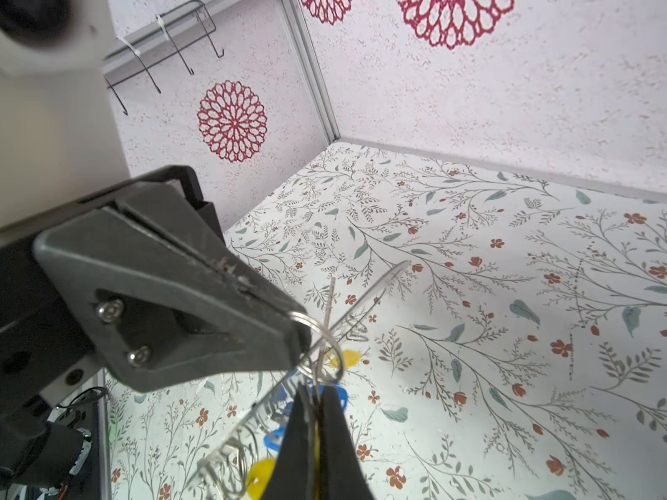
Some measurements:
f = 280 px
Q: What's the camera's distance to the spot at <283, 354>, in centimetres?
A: 7.7
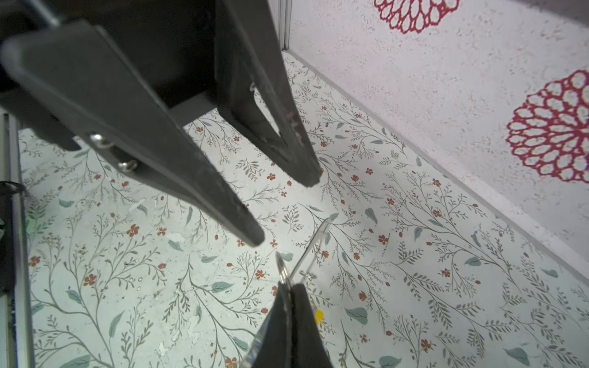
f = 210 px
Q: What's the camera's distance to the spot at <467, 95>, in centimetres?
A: 41.0
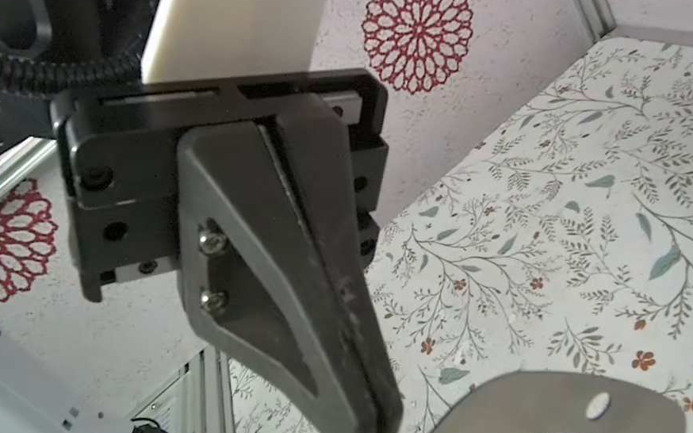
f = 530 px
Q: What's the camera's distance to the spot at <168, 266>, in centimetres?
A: 16.9
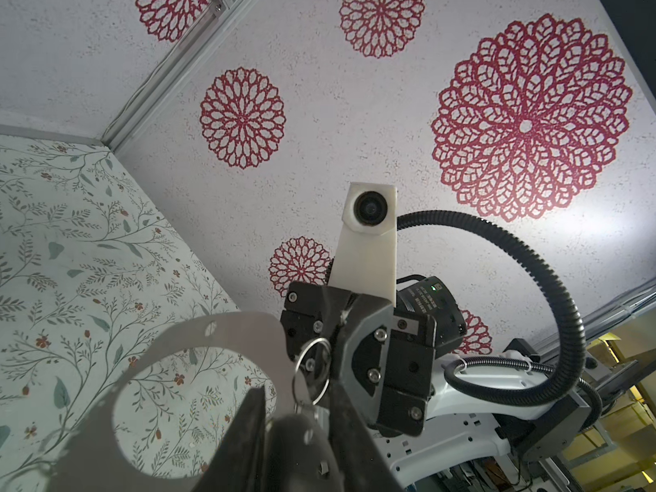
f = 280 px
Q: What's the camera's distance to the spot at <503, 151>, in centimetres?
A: 65.8
